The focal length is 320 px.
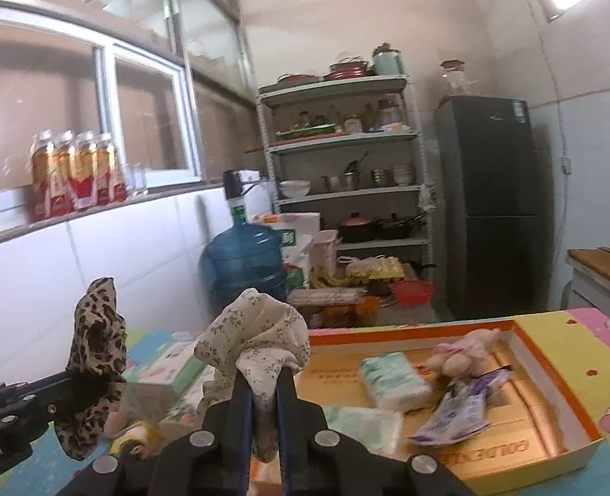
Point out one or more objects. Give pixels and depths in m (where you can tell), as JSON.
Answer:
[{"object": "orange tray", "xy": [572, 402]}, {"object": "floral scrunchie", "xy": [256, 342], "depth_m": 0.129}, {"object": "small plush toy", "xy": [464, 350], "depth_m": 0.273}]

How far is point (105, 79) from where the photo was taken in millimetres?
712

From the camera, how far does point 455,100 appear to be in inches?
61.25

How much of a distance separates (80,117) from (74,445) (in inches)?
36.84

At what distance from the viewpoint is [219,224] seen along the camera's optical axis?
48.47 inches

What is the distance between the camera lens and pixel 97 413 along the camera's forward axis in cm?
11.8

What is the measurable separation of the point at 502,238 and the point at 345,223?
1.064 m

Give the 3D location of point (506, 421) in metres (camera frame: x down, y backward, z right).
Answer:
(0.151, -0.220, 0.200)

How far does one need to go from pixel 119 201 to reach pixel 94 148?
152 mm

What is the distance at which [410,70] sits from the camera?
6.637 feet

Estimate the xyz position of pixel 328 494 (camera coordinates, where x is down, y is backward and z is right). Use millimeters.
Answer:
(58, -58, 8)

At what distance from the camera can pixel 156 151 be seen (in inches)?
43.38

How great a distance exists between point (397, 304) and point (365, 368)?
37.38 inches

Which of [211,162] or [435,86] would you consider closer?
[211,162]

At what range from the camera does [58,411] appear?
10.4 centimetres

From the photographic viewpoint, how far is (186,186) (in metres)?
1.100

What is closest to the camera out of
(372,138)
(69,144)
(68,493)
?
(68,493)

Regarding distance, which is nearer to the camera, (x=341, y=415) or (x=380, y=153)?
(x=341, y=415)
